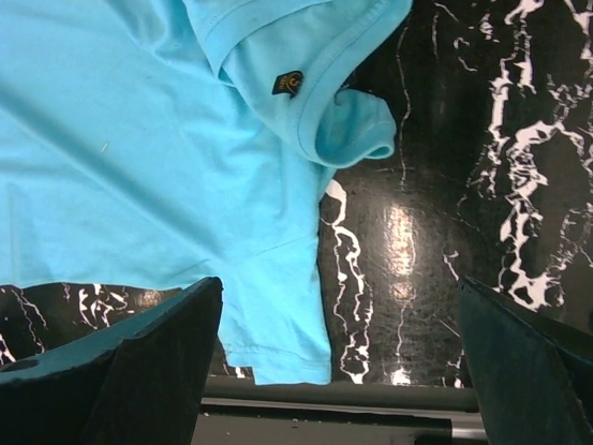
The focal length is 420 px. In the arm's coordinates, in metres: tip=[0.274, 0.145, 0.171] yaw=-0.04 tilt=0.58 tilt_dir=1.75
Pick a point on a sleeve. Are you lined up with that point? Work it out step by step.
Sleeve: pixel (287, 35)
Spot straight below the gripper: (370, 191)
Offset right in the image: about -0.050 m
Offset up in the image: about 0.101 m
Image right, in the arm's axes = (cos(yaw), sin(yaw)) = (cos(-0.04), sin(-0.04)) = (0.999, -0.040)
Image up, in the arm's axes = (-sin(yaw), cos(yaw)) = (0.040, 0.999)
Move = offset right * image right + offset up * image up = -0.050 * (0.999, -0.040) + 0.101 * (0.040, 0.999) = (-0.046, 0.103) m
New position = tip + move = (0.274, 0.145) + (-0.046, 0.103) = (0.228, 0.248) m
Distance to move = sqrt((-0.046)^2 + 0.103^2) = 0.113 m
Lined up (within 0.02 m)? 0.113 >= 0.02, so no
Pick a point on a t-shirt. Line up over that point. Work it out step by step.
T-shirt: pixel (178, 123)
Spot straight below the gripper: (370, 191)
Offset right in the image: about -0.137 m
Offset up in the image: about 0.049 m
Image right, in the arm's axes = (cos(yaw), sin(yaw)) = (cos(-0.04), sin(-0.04)) = (0.999, -0.040)
Image up, in the arm's axes = (-sin(yaw), cos(yaw)) = (0.040, 0.999)
Move = offset right * image right + offset up * image up = -0.137 * (0.999, -0.040) + 0.049 * (0.040, 0.999) = (-0.135, 0.054) m
New position = tip + move = (0.274, 0.145) + (-0.135, 0.054) = (0.139, 0.199) m
Distance to move = sqrt((-0.135)^2 + 0.054^2) = 0.145 m
Lined up to begin with (within 0.02 m)? 0.145 >= 0.02, so no
